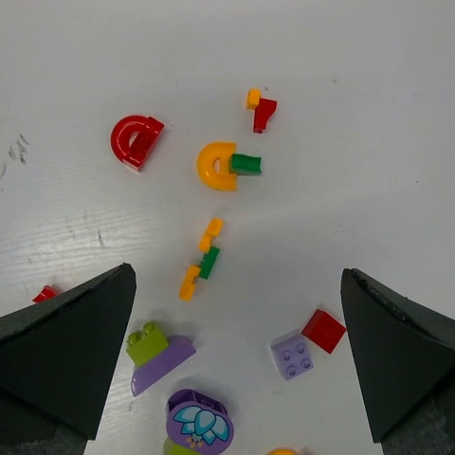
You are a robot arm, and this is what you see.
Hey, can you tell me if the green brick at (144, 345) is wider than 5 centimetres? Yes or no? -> no
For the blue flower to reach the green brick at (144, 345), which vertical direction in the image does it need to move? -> up
